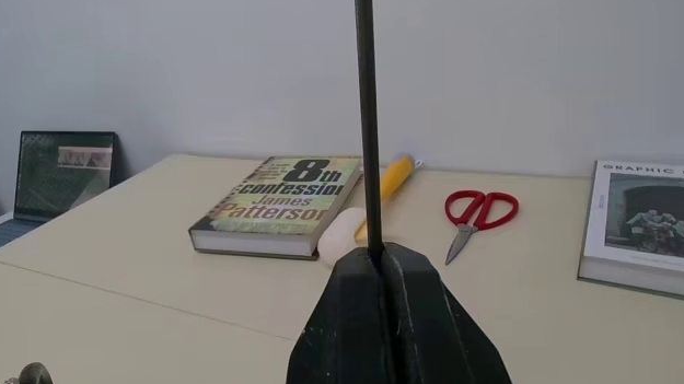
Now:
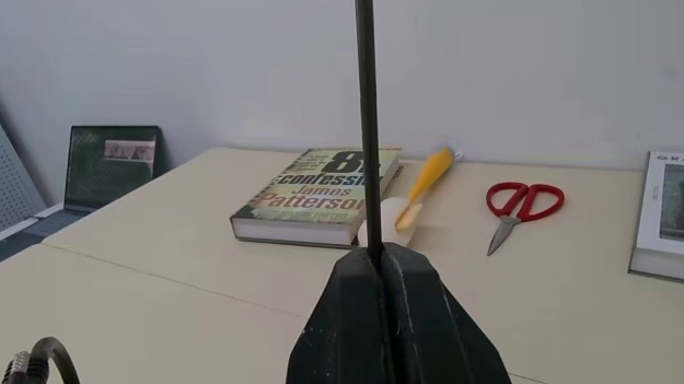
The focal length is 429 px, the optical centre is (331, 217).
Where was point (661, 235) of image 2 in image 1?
[606, 243]
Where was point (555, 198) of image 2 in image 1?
[510, 206]
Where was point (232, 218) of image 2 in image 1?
[191, 230]
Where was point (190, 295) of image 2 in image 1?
[147, 312]
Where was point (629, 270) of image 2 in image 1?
[578, 277]
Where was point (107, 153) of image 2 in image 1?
[61, 160]
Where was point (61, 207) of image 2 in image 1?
[11, 216]
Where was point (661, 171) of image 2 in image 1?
[607, 179]
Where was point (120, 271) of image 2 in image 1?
[73, 288]
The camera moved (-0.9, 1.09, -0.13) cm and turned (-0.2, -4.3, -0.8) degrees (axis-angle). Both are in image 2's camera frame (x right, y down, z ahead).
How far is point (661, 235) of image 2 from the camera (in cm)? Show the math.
In image 1: (606, 243)
Lens distortion: small
Without the rotation = (606, 243) rotated by (0.2, 4.3, 0.8) degrees = (653, 247)
Shift in y = 247 - 235 = 12 px
Pixels from centre = 247 - 217 = 30 px
Depth = (focal length * move down - pixels from centre * move ahead) / shift = (429 * 1.09 - 30 * (-0.13)) / 12 = (467.61 - (-3.9)) / 12 = 471.51 / 12 = 39.3 cm
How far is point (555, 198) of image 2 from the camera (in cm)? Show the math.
In image 1: (510, 206)
Lens distortion: small
Without the rotation = (510, 206) rotated by (0.2, 4.3, 0.8) degrees = (549, 207)
Shift in y = 207 - 198 = 9 px, too small to triangulate
Depth ~ 52.5 cm
